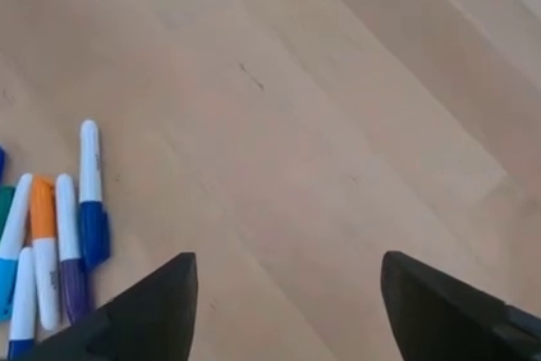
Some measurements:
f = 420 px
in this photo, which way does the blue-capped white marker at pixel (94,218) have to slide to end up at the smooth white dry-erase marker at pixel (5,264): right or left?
Left
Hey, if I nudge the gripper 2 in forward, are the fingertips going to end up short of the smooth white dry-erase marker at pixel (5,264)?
Yep
